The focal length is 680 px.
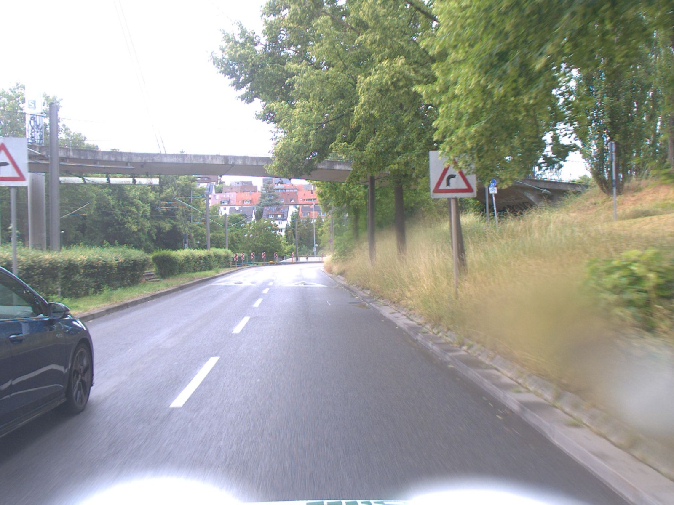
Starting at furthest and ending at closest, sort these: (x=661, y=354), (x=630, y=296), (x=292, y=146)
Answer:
(x=292, y=146)
(x=630, y=296)
(x=661, y=354)

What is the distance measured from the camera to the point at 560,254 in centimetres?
1445

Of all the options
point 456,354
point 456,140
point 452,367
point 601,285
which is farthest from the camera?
point 456,140

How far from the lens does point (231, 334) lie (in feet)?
38.9

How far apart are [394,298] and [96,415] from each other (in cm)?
1204

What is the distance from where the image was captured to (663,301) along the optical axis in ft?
20.7

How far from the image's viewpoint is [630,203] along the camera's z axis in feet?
96.7

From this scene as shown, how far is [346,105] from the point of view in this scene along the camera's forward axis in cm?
1706

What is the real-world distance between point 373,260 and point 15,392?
70.9ft

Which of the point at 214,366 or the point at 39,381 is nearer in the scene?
the point at 39,381

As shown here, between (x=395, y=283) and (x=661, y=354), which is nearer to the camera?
(x=661, y=354)

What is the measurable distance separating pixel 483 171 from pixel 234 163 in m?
20.9

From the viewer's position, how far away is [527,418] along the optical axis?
618 centimetres

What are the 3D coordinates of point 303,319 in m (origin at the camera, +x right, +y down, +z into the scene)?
(-0.71, 1.35, 14.39)

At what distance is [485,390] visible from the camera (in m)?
7.19

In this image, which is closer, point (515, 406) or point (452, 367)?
point (515, 406)

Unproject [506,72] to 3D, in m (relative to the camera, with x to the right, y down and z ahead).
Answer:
(2.09, -2.13, 8.42)

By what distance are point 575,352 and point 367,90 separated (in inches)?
297

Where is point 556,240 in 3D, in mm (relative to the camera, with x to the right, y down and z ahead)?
(5261, -265, 16391)

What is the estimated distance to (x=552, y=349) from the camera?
6837 mm

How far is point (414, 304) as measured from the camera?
1459 cm

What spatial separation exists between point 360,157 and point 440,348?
1072cm

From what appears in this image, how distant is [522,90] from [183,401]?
609 centimetres
